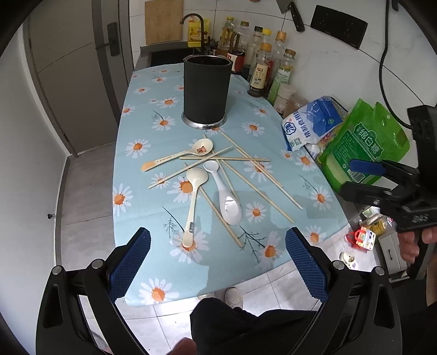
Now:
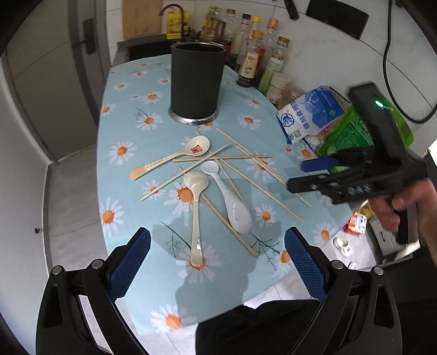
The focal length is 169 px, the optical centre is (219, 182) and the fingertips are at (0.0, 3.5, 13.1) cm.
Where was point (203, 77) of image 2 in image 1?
[210, 88]
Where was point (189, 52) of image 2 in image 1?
[197, 65]
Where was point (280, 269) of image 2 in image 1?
[263, 262]
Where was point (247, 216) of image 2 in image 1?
[237, 210]
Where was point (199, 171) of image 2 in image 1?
[201, 168]
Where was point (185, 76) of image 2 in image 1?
[195, 86]
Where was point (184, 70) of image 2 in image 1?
[194, 80]
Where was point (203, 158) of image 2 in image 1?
[206, 158]
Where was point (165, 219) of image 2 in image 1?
[167, 205]
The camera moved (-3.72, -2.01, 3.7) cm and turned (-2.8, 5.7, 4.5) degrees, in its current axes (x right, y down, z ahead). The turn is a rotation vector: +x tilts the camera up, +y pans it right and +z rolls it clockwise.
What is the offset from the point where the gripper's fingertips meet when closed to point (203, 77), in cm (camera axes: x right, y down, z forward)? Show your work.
Match in image 1: (210, 88)
Lens distortion: large, but it mostly cancels out here
Without the rotation = (210, 88) rotated by (2.8, -5.7, -4.5) degrees = (184, 77)
Shift in x = 184 - 203 = -19 px
Pixels from centre = 184 - 219 = -35 px
Depth = (focal length * move right - pixels from centre * move ahead) / shift = (169 * (-3.72) - (-35) * 3.7) / (-19) = (-628.68 - (-129.5)) / (-19) = -499.18 / (-19) = 26.3 cm
Right of the camera ~ -2.9 cm
Down from the camera ~ -19.1 cm
Offset = (right, down, depth) - fingertips = (-2.9, -19.1, 26.3) - (0.0, 3.5, 13.1) = (-2.9, -22.6, 13.2) cm
Would closing now pinch that exact spot? no
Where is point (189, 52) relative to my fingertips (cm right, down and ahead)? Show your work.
Match in image 1: (197, 65)
Lens distortion: large, but it mostly cancels out here
Without the rotation = (197, 65) rotated by (2.8, -5.7, -4.5) degrees = (168, 53)
Shift in x = 168 - 189 = -21 px
Pixels from centre = 168 - 219 = -51 px
Depth = (focal length * move right - pixels from centre * move ahead) / shift = (169 * (-3.72) - (-51) * 3.7) / (-21) = (-628.68 - (-188.7)) / (-21) = -439.98 / (-21) = 21.0 cm
Right of the camera ~ -4.9 cm
Down from the camera ~ -21.1 cm
Offset = (right, down, depth) - fingertips = (-4.9, -21.1, 21.0) - (0.0, 3.5, 13.1) = (-4.9, -24.6, 7.9) cm
Would closing now pinch that exact spot? no
